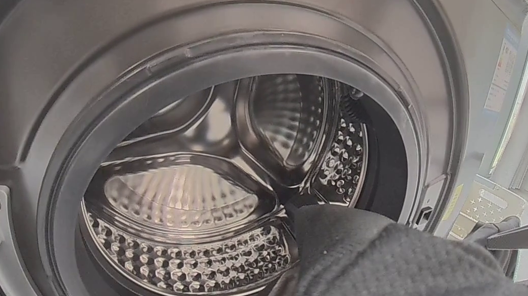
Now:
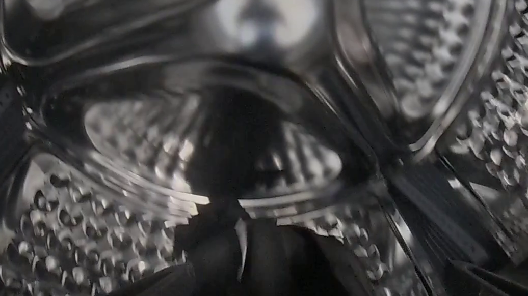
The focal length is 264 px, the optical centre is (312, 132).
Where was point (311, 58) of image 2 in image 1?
[229, 146]
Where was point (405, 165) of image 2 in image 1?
[294, 196]
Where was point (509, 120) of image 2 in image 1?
[339, 169]
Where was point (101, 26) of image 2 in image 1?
[129, 139]
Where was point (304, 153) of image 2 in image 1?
[236, 197]
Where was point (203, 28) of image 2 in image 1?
[182, 140]
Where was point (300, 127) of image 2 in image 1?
[231, 182]
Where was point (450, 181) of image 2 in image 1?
[315, 201]
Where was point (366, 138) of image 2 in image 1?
[267, 184]
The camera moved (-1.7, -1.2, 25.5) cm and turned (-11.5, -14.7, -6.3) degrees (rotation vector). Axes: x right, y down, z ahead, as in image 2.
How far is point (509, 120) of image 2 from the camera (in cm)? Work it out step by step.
Same point in image 1: (339, 169)
Lens distortion: too large to triangulate
Estimated depth ≈ 22.7 cm
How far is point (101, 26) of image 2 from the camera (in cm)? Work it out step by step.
Same point in image 1: (129, 139)
Lens distortion: too large to triangulate
Estimated depth ≈ 16.3 cm
